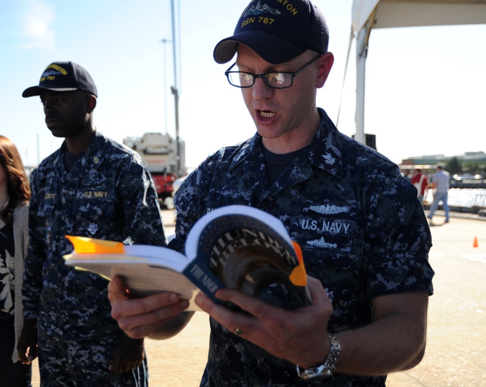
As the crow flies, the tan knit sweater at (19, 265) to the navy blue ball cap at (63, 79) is 0.70 metres.
